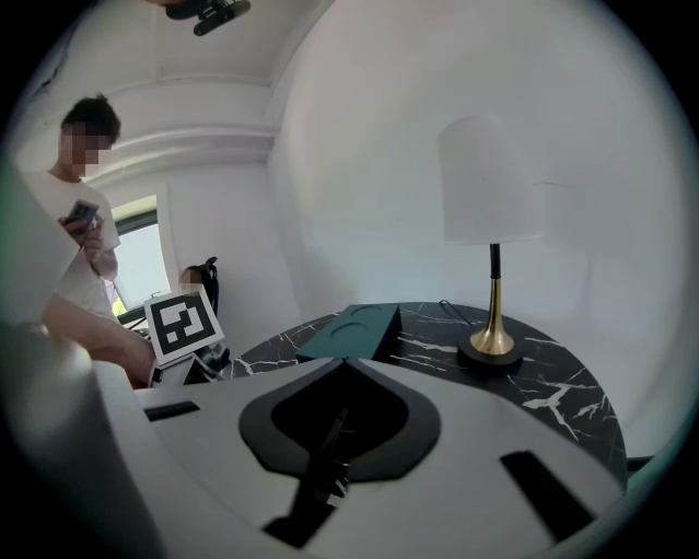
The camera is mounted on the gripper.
<question>From pixel (430, 225), how far is pixel (233, 346) (mm)?</question>
<answer>1712 millimeters</answer>
<question>Let me know the depth of pixel (429, 258). [mm]</question>
<answer>495 millimeters</answer>
<question>What's the difference between how far pixel (385, 314) is and how far pixel (462, 206) is from the camera (mm)?</question>
<answer>190 millimeters</answer>
<question>Distance from camera: which is greater, pixel (255, 211) or pixel (430, 225)?</question>
<answer>pixel (255, 211)</answer>
